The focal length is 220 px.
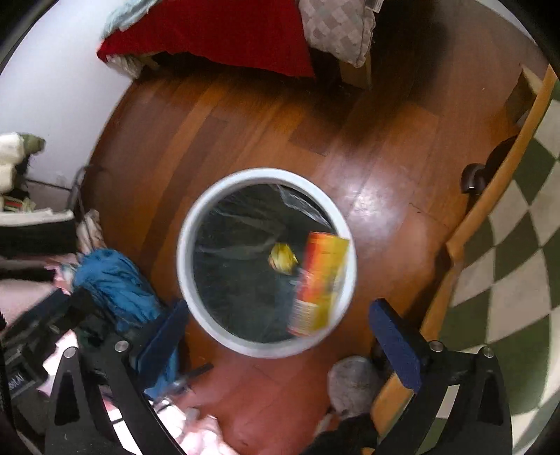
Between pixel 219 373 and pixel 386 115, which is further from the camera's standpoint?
pixel 219 373

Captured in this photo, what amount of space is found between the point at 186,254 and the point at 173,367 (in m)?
0.46

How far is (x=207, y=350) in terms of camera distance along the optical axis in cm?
59.9

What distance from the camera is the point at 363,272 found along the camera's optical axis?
0.48 metres

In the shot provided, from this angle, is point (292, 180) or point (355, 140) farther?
point (355, 140)

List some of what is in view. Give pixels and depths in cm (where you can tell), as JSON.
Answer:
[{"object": "wrapper", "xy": [282, 259]}, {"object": "bin", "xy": [184, 259], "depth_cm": 30.2}, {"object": "box", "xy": [320, 280]}]

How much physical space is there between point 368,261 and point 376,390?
1.014 feet

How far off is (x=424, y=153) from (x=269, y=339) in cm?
55.6

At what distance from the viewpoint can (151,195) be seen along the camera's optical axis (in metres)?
0.75

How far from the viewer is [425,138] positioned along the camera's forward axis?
0.44 meters

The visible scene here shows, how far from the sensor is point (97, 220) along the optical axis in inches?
36.17

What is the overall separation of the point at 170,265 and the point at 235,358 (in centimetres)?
37.8

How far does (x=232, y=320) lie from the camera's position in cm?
31.9

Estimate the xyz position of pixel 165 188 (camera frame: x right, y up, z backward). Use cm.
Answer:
(-43.2, 18.6, -72.4)

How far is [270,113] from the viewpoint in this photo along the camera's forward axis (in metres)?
0.60

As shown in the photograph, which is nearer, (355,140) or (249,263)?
(249,263)

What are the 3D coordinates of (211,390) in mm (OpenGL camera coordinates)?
(-235, -531, -585)

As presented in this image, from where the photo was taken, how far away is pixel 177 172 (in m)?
0.71
